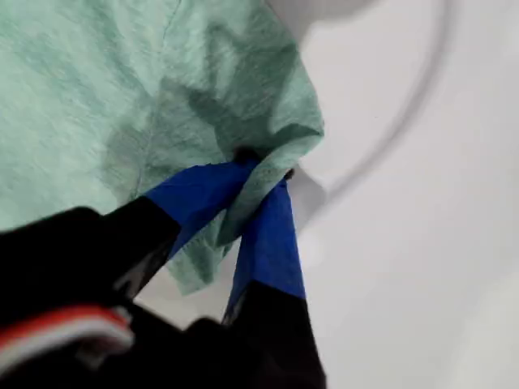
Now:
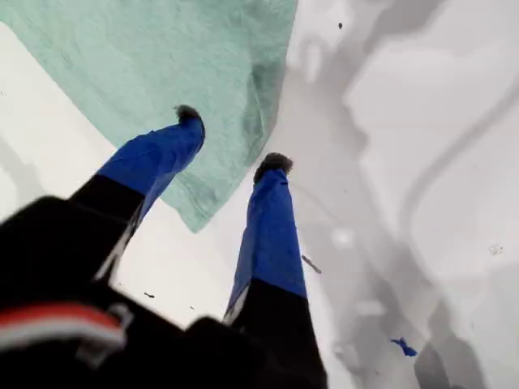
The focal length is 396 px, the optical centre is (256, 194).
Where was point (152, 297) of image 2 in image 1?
out of view
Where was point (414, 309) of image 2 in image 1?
out of view
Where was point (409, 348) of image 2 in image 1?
out of view
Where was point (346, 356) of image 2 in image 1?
out of view
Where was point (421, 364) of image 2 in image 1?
out of view
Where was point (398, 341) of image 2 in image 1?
out of view
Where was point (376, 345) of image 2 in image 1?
out of view
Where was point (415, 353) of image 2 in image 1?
out of view
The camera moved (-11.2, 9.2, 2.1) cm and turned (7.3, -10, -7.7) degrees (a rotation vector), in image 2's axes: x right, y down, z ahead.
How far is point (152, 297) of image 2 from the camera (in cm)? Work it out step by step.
Same point in image 1: out of view, so can't triangulate
Depth ≈ 33.5 cm
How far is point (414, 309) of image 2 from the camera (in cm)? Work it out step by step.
Same point in image 1: out of view, so can't triangulate
Depth ≈ 22.6 cm
